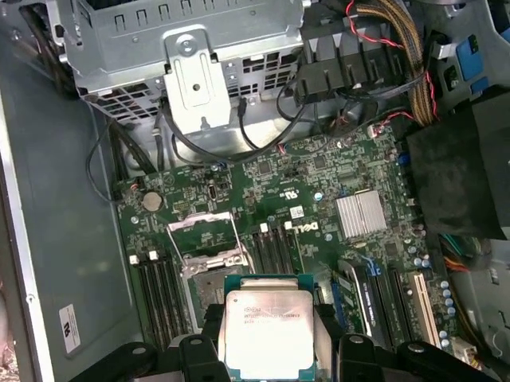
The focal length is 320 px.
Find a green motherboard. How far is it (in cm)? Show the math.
Pixel: (285, 206)
Edge pixels: (135, 294), (423, 230)
Apparent size = √((423 − 135)² + (294 − 230)²) = 295 px
Real size ≈ 30.3 cm
Distance = focal length × real size / apparent size = 320 × 30.3 / 295 = 32.9 cm
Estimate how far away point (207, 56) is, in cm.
25.8
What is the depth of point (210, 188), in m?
0.321
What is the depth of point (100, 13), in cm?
26.0
